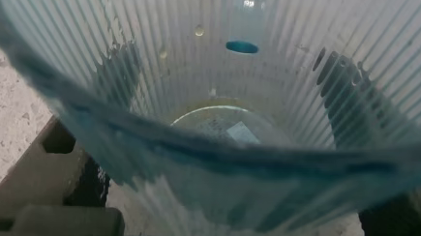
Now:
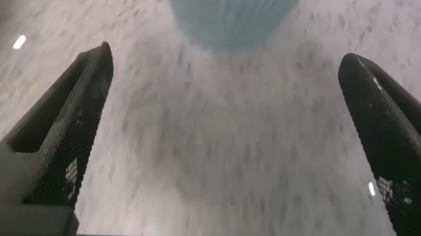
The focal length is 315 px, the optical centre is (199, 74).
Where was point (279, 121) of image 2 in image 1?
out of view
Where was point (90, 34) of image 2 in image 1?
hidden
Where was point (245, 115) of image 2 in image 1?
out of view
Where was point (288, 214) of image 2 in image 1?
out of view
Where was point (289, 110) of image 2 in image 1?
out of view
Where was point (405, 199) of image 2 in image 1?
on the gripper
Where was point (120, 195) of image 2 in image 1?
out of view
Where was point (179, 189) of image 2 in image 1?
out of view
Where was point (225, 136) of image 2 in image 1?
out of view
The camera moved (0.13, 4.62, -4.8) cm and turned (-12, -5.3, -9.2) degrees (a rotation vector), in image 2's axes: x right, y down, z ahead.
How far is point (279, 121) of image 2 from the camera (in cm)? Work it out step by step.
Match in image 1: out of view, so can't triangulate
Depth ≈ 18.0 cm
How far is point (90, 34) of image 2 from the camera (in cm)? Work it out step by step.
Match in image 1: hidden, so can't triangulate
Depth ≈ 19.1 cm
